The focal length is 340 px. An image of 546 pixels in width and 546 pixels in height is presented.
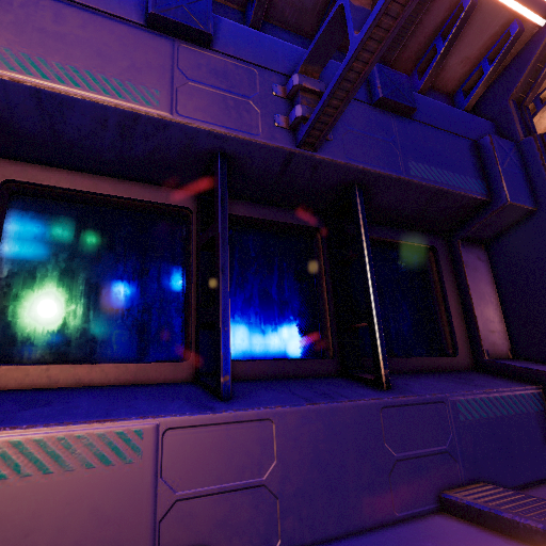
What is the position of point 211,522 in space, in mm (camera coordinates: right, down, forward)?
(-283, 1135, 1531)

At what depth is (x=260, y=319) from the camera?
2719 millimetres

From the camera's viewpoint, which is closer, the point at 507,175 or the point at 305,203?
the point at 305,203

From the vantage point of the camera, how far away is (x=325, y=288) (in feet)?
9.70

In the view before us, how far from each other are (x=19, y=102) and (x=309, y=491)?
2.60 metres

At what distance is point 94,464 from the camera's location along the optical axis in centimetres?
140

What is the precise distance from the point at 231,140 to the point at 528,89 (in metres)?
3.50

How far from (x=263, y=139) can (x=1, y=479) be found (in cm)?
225

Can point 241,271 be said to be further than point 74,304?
Yes

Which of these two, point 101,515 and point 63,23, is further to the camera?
point 63,23

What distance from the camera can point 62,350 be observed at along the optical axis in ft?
6.75

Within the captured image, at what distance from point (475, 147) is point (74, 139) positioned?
141 inches

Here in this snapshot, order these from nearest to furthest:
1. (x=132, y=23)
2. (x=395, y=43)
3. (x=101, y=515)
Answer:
(x=101, y=515), (x=132, y=23), (x=395, y=43)

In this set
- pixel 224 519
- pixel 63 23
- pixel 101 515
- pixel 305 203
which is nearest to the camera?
pixel 101 515

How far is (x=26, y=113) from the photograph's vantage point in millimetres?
1862

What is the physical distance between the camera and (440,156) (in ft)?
10.5

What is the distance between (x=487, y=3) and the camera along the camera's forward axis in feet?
10.7

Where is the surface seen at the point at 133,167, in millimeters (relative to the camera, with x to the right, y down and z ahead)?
(-960, -720, 2302)

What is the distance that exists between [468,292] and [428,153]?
4.71ft

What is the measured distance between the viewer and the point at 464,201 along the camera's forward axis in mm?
3300

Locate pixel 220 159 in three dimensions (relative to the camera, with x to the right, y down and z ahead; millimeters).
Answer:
(-363, -768, 2302)

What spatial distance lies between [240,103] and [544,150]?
307 cm

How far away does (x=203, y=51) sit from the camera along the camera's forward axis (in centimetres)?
233
